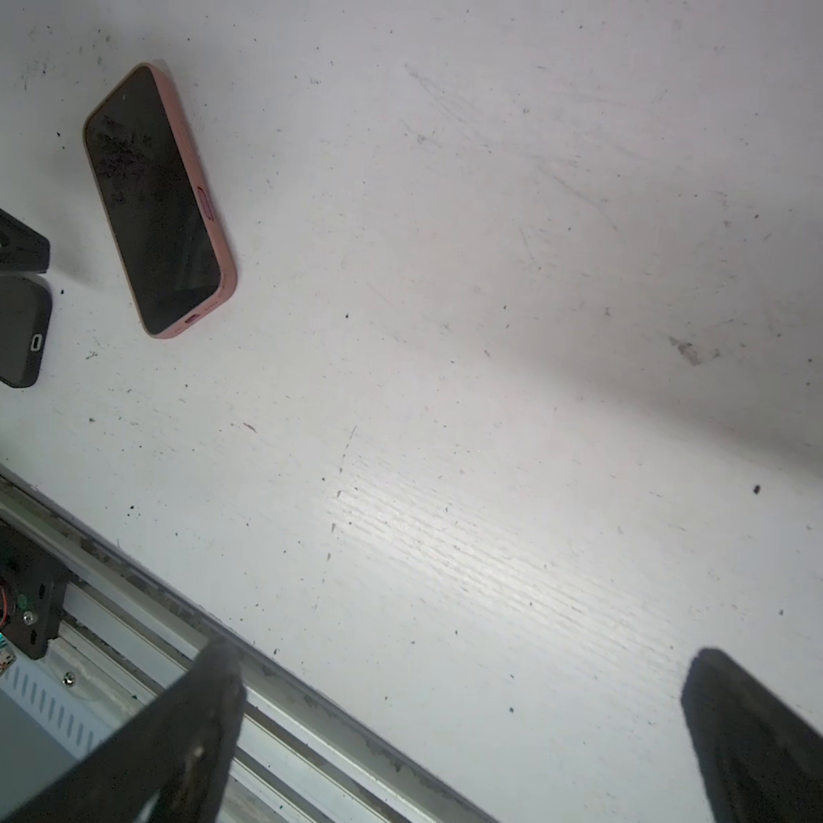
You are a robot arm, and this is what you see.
**how long the phone @ (154,192) is in cm?**
approx. 15.8 centimetres

